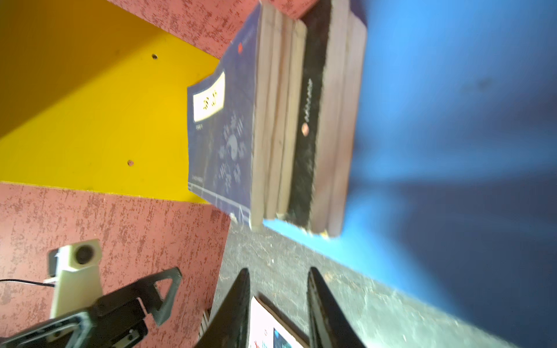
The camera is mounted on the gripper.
Q: What is the distance between the camera and the white magazine at pixel (271, 331)?
a) 35.7 cm
b) 67.9 cm
c) 18.8 cm
d) 9.9 cm
A: a
Q: What is the distance between the camera and the point at (158, 319)?
a) 26.3 cm
b) 41.2 cm
A: a
Q: What is the distance between the camera and the point at (258, 60)?
a) 12.0 cm
b) 26.2 cm
A: a
Q: What is the distance between the camera and the point at (232, 78)?
a) 2.7 cm
b) 4.9 cm
c) 15.6 cm
d) 8.7 cm
A: c
Q: What is the distance between the camera and the point at (60, 94)?
a) 20.0 cm
b) 10.9 cm
c) 6.0 cm
d) 36.6 cm
A: a
Q: What is the distance between the camera and the point at (159, 219)?
a) 118.3 cm
b) 55.8 cm
A: b
Q: At what distance from the camera does the point at (246, 103) appear?
a) 2.9 cm
b) 6.1 cm
c) 12.9 cm
A: c
Q: The white magazine at pixel (271, 331) is how far from the point at (232, 78)?
a) 40.1 cm
b) 23.8 cm
A: a
